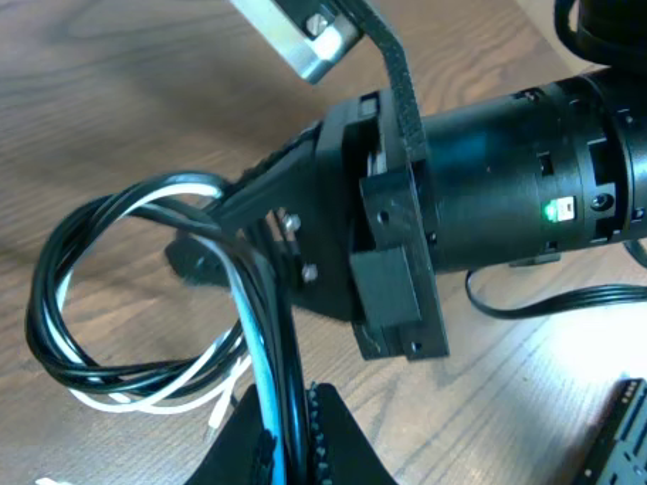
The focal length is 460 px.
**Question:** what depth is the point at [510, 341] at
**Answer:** 51.3 centimetres.

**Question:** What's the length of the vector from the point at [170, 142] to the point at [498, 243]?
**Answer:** 33.2 centimetres.

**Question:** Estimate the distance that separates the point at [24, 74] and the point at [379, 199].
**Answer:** 37.9 centimetres.

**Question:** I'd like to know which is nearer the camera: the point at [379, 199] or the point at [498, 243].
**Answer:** The point at [379, 199].

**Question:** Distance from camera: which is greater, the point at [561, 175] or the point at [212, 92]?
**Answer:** The point at [212, 92].

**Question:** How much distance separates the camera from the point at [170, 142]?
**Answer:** 40.5 centimetres.

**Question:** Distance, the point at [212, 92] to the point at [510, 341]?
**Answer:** 40.7 centimetres.

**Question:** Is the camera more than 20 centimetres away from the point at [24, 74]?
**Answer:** Yep.

